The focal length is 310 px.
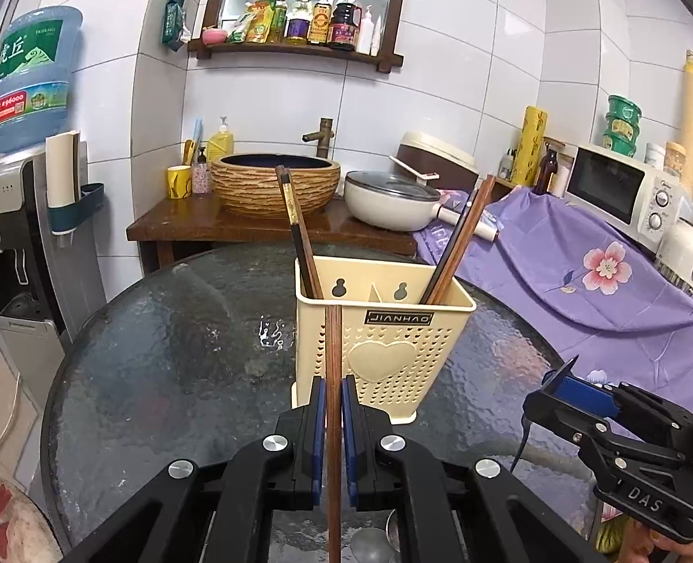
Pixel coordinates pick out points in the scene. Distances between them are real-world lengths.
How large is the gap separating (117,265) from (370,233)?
0.778 m

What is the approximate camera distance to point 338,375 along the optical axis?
0.119 metres

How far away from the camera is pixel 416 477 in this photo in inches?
2.42

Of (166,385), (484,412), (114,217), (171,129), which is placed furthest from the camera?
(171,129)

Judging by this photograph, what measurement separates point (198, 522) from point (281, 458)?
29mm

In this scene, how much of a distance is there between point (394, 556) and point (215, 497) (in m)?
0.217

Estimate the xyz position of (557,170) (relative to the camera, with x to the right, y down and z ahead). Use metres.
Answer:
(0.800, -0.439, 0.909)

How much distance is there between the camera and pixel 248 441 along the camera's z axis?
256 millimetres

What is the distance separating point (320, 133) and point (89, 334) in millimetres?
917

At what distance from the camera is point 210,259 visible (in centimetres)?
56.7

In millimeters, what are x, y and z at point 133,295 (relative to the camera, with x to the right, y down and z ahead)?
(-353, 17, 421)

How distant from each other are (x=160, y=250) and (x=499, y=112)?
55.70 inches

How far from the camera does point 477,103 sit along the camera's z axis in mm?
1069

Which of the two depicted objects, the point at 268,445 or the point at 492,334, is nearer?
the point at 268,445

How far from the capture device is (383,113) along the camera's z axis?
1.060 m

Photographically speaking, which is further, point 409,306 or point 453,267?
point 453,267

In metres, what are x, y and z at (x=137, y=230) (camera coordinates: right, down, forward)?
(-0.551, -0.147, 0.671)

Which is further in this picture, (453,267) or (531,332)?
(531,332)

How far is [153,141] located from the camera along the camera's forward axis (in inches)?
29.25

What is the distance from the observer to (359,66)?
95.2cm

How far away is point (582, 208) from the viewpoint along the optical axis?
0.810 meters

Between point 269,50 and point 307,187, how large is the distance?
616 millimetres

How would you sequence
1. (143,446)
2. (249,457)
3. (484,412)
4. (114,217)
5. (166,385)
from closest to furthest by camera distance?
(249,457) → (143,446) → (166,385) → (484,412) → (114,217)
